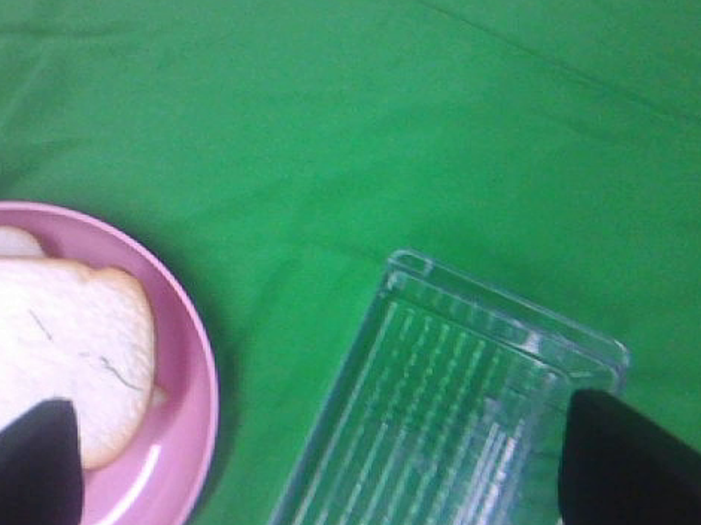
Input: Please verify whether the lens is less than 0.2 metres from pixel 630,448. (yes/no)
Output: yes
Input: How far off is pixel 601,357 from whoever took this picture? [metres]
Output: Around 0.424 metres.
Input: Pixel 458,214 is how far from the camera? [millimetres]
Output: That's 424 millimetres.
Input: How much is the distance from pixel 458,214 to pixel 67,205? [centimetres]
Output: About 21.4 centimetres.
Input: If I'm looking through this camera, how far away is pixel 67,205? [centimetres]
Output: Close to 39.2 centimetres.
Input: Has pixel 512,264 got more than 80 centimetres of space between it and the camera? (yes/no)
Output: no
